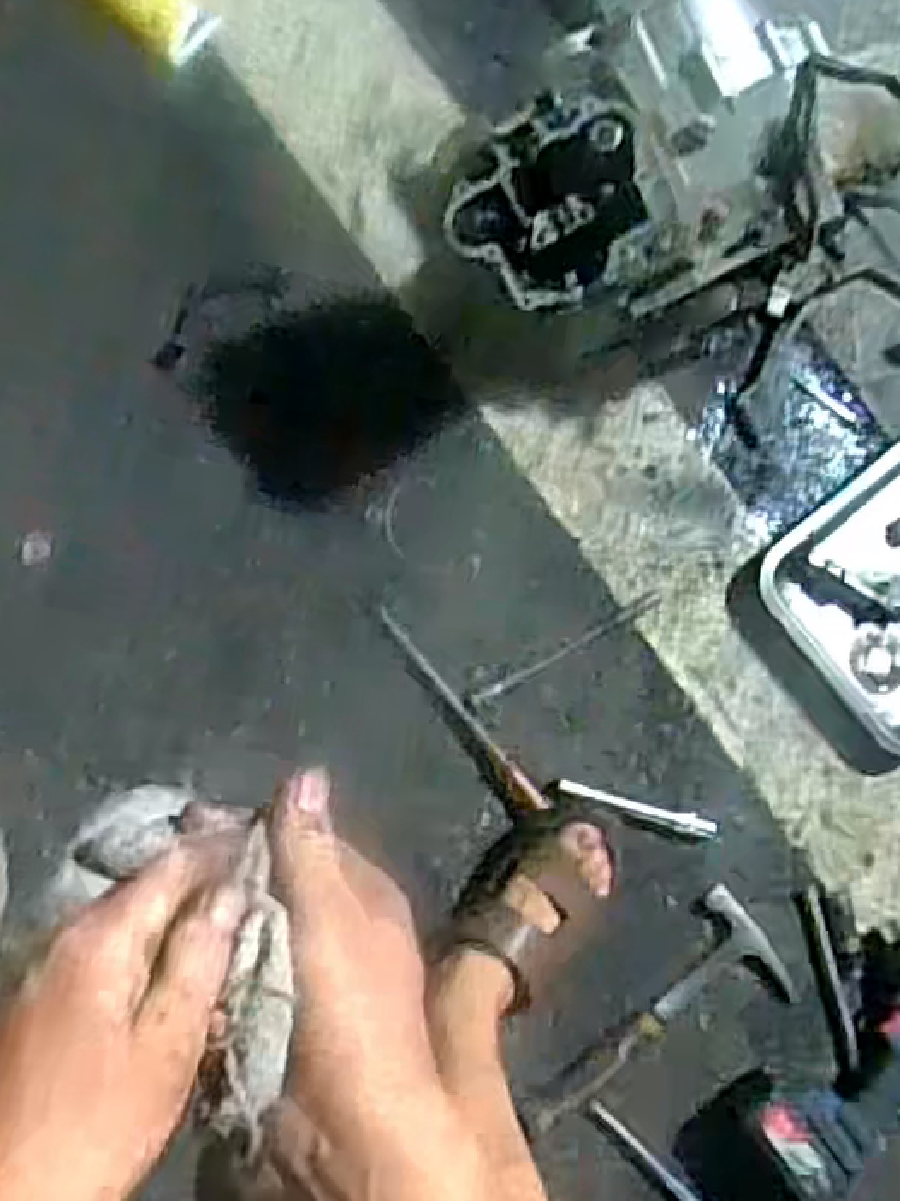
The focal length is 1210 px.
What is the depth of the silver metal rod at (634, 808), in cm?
113.5
